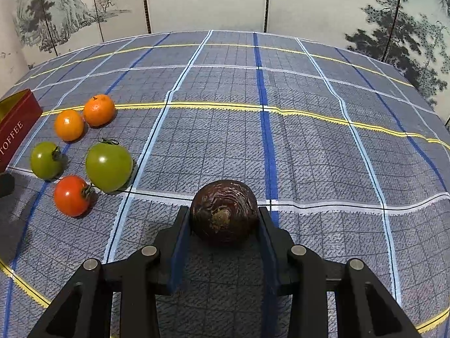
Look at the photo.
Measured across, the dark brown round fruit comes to 4 cm.
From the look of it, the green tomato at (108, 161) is 12 cm from the camera.
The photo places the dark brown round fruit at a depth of 10 cm.
